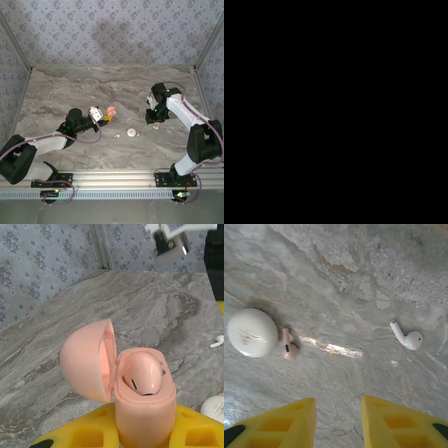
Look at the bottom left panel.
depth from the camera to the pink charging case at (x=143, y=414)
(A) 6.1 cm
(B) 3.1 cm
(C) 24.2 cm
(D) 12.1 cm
(A)
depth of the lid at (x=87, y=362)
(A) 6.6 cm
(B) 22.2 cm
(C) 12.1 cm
(A)
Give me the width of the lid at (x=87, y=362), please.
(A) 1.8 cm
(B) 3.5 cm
(A)
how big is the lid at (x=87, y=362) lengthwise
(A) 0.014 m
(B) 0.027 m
(B)
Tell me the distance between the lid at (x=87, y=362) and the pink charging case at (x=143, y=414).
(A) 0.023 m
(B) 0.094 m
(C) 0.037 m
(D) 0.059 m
(A)
